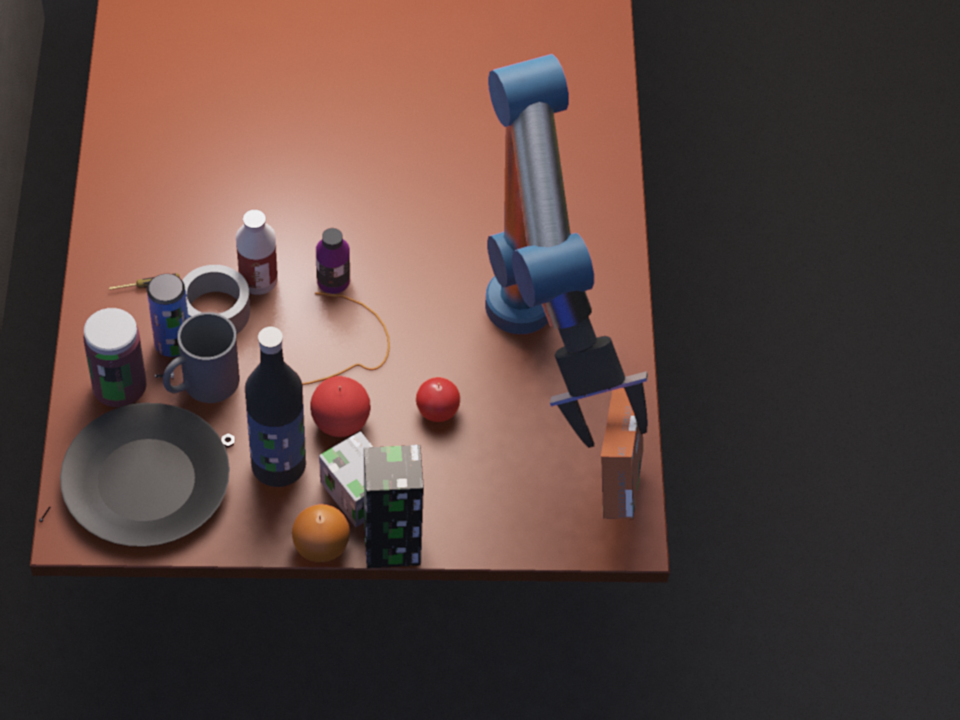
Prompt: what is distance of the box near <393, 506> to the camera
Reply in plain English.
Response: Roughly 2.83 metres.

Prompt: Compute the depth of the can near <167, 311> in camera coordinates. Reply in plain English.
Response: Approximately 3.04 metres.

Prompt: What's the camera's distance to the mug near <206, 358>? Reply in plain English.
Response: Its depth is about 3.01 metres.

Prompt: Could you tell me how far apart the box near <393, 506> and the mug near <206, 358> really are? Reply in plain English.
Response: I'd say 0.37 metres.

Prompt: How far off is the point at <375, 537> from whoever took this picture? Reply in plain English.
Response: 2.89 metres or so.

Prompt: What is the distance between the camera and the point at <643, 561>? Reply in plain English.
Response: 2.98 metres, roughly.

Prompt: What's the range from the camera to the point at <604, 506>? Reply in plain English.
Response: It's roughly 2.88 metres from the lens.

Prompt: The point at <274, 434>: more than 6 metres from the lens or not?
Response: No.

